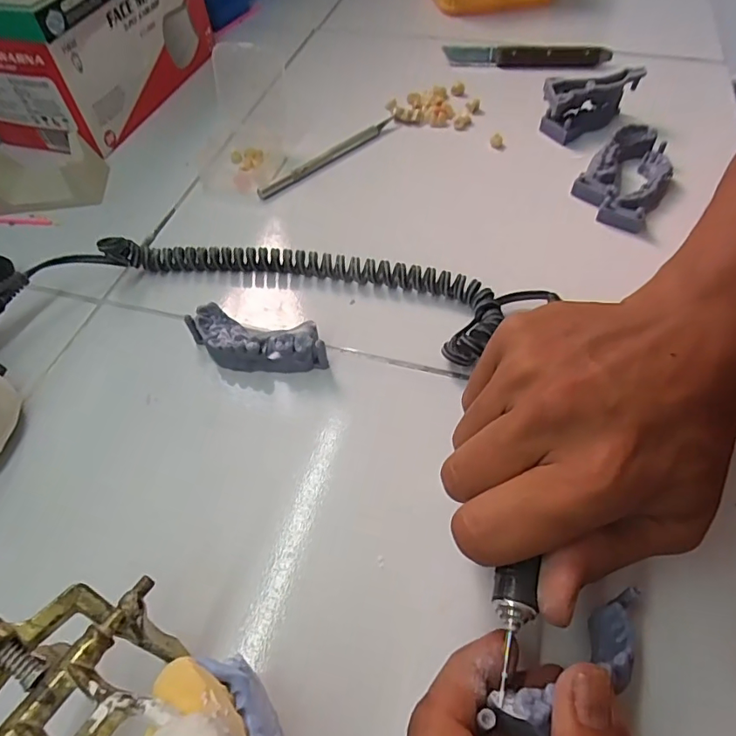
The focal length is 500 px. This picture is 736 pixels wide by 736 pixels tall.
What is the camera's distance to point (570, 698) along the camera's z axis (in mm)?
154

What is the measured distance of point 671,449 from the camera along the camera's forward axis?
173 mm

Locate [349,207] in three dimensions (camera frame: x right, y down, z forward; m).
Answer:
(-0.018, -0.155, 0.486)

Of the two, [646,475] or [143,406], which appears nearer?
[646,475]

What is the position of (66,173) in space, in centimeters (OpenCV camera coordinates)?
(-20.9, -13.5, 34.9)

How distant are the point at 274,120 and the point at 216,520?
0.302 metres

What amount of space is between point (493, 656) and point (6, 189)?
427mm

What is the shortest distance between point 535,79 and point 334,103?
0.316m

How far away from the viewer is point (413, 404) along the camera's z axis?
0.882 feet

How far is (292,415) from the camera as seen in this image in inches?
10.51

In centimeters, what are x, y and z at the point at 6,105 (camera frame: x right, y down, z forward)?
(-27.3, -19.9, 38.1)

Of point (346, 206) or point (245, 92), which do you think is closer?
point (245, 92)

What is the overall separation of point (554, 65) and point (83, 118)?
405mm

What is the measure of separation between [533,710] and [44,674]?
5.98 inches

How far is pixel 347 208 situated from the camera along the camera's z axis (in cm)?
48.7

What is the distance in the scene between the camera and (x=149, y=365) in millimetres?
286

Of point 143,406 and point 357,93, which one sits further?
point 357,93

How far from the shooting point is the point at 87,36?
35.5 centimetres

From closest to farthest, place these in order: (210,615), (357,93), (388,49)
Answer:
(210,615), (388,49), (357,93)

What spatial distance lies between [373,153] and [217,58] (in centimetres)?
13.4

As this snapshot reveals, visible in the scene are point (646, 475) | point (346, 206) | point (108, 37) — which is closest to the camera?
point (646, 475)

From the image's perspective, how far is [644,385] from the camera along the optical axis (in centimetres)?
18.0

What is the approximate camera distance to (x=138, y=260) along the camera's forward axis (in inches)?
12.59
